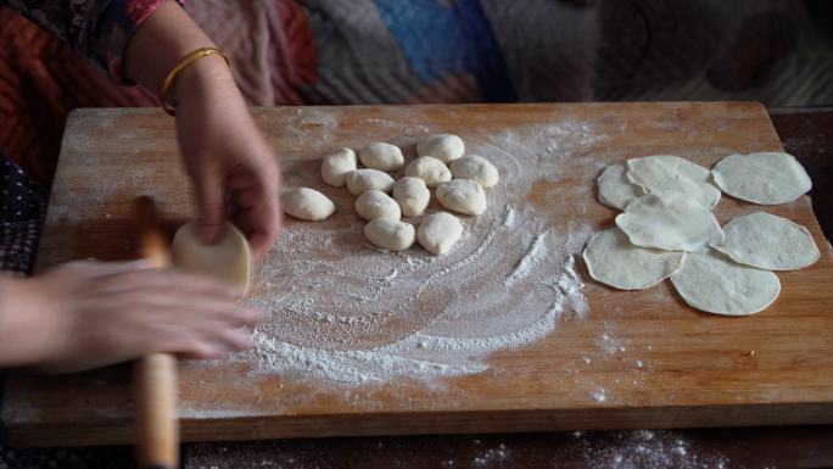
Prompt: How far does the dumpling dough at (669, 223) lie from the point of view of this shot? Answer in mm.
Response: around 1137mm

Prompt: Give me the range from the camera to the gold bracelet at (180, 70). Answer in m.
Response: around 1.078m

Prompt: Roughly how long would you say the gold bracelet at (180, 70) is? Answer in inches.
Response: around 2.4in

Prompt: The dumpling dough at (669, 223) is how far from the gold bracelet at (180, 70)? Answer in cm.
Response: around 43.2cm

